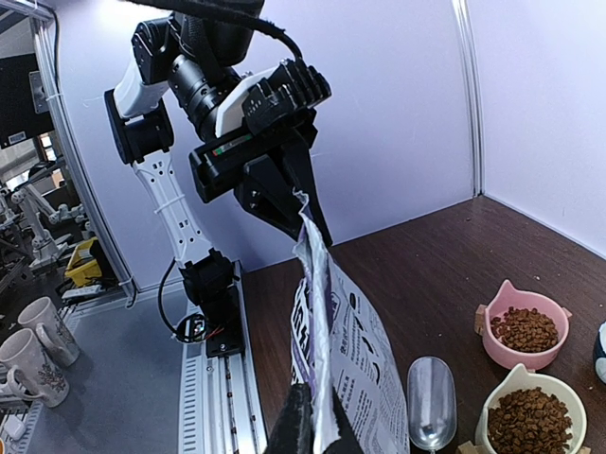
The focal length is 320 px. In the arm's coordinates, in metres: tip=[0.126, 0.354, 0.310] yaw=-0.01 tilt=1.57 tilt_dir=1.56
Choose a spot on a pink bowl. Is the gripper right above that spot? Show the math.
Pink bowl: pixel (509, 297)
Spot straight below the gripper: (312, 396)
Gap right in the picture ~ 0.257 m
Gap up in the picture ~ 0.272 m
Picture right, in the arm's axes = (cos(yaw), sin(yaw)) = (cos(-0.01), sin(-0.01)) = (1.000, -0.010)
Picture up, in the arm's axes = (-sin(yaw), cos(yaw)) = (0.010, 1.000)
Move = gap right * picture right + gap up * picture up = 0.257 * (1.000, -0.010) + 0.272 * (0.010, 1.000) = (0.260, 0.269) m
New position = tip + move = (0.126, 0.354) + (0.260, 0.269) = (0.386, 0.623) m
Length of the move = sqrt(0.260**2 + 0.269**2) = 0.374 m
Lined up (within 0.02 m)? 0.374 >= 0.02, so no
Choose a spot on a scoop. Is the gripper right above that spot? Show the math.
Scoop: pixel (432, 401)
Spot straight below the gripper: (312, 396)
Gap right in the picture ~ 0.092 m
Gap up in the picture ~ 0.147 m
Picture right, in the arm's axes = (cos(yaw), sin(yaw)) = (cos(-0.01), sin(-0.01)) = (1.000, -0.010)
Picture up, in the arm's axes = (-sin(yaw), cos(yaw)) = (0.010, 1.000)
Move = gap right * picture right + gap up * picture up = 0.092 * (1.000, -0.010) + 0.147 * (0.010, 1.000) = (0.093, 0.146) m
New position = tip + move = (0.126, 0.354) + (0.093, 0.146) = (0.219, 0.500) m
Length of the move = sqrt(0.093**2 + 0.146**2) = 0.173 m
Lined up (within 0.02 m)? 0.173 >= 0.02, so no
